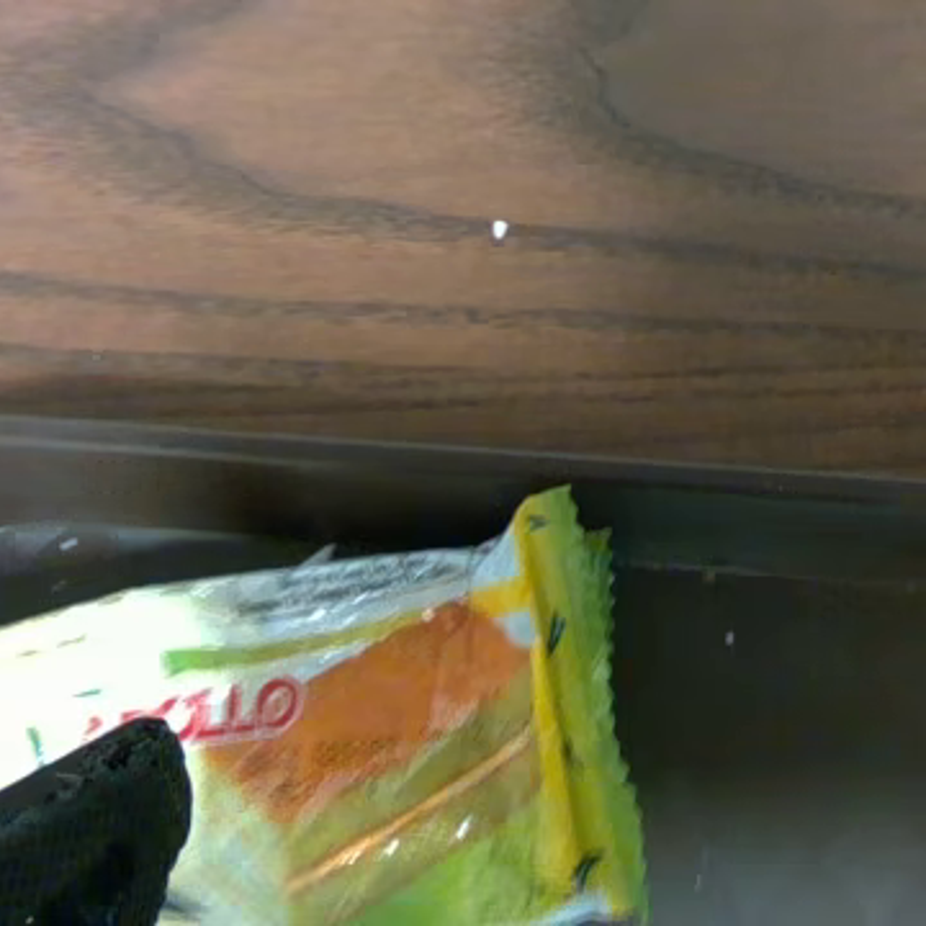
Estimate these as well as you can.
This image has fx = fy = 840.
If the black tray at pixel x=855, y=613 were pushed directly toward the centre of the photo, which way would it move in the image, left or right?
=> left
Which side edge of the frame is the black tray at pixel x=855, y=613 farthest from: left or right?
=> left
